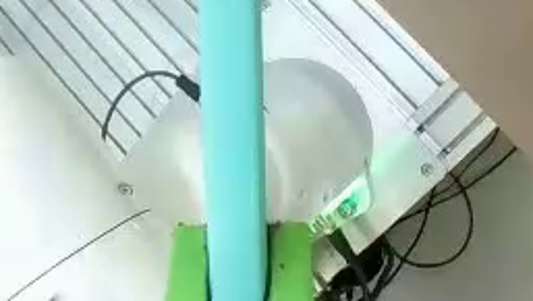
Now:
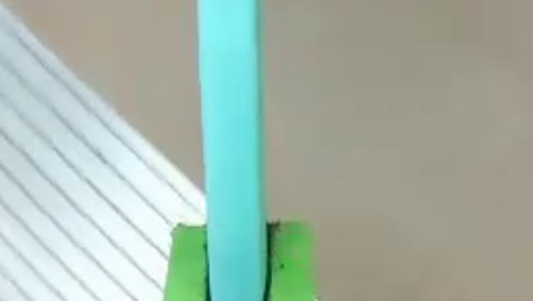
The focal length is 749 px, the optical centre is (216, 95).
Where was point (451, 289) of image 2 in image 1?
out of view
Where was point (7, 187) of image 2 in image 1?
out of view
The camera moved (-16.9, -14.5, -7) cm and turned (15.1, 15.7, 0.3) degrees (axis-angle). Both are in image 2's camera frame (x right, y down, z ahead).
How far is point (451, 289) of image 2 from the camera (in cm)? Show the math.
Match in image 1: out of view, so can't triangulate
Estimated depth ≈ 58.0 cm
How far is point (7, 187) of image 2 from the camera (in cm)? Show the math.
Match in image 1: out of view, so can't triangulate
Estimated depth ≈ 82.5 cm
